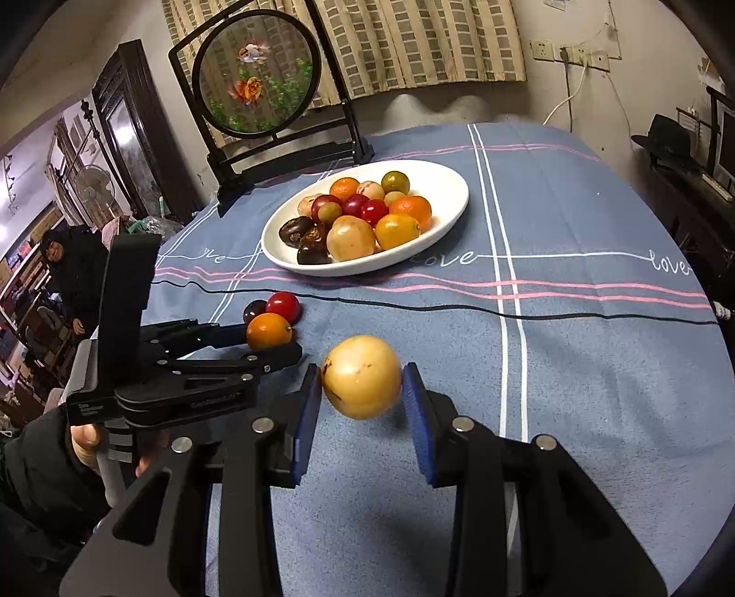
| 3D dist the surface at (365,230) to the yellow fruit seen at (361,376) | 169mm. |
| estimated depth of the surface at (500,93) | 745mm. |
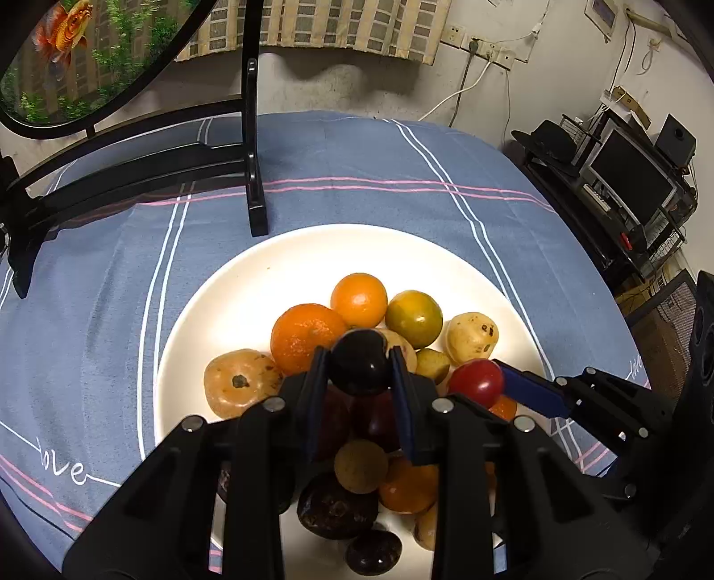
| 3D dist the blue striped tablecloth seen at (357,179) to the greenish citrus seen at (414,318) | 186mm. |
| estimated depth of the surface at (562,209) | 739mm. |
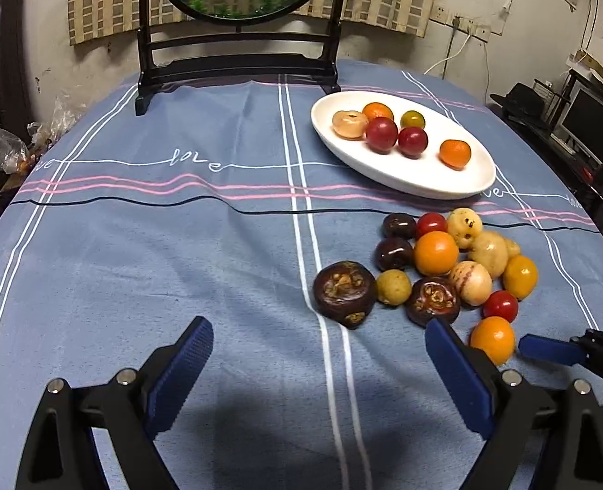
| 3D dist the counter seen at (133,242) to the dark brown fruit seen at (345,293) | 175mm. |
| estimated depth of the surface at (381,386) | 158mm. |
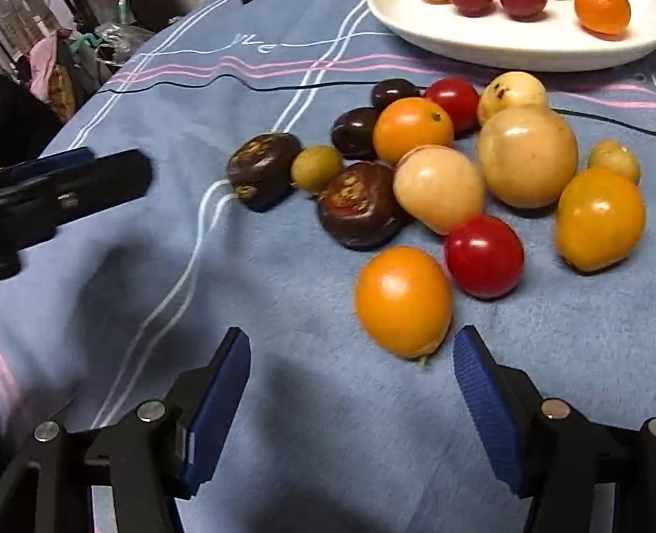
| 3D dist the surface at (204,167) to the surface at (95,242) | 106mm. |
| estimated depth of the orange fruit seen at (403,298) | 124mm. |
